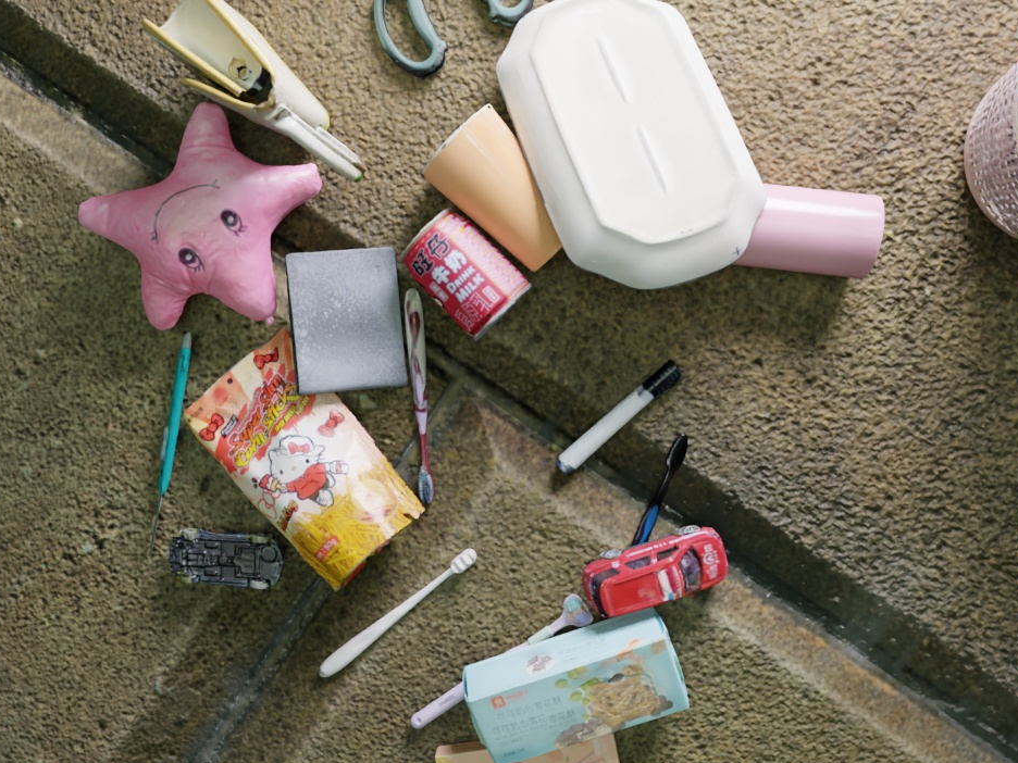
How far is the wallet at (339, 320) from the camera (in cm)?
84.2
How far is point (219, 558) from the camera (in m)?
0.868
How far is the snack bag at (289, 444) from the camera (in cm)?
85.8
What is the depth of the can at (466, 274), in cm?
81.7
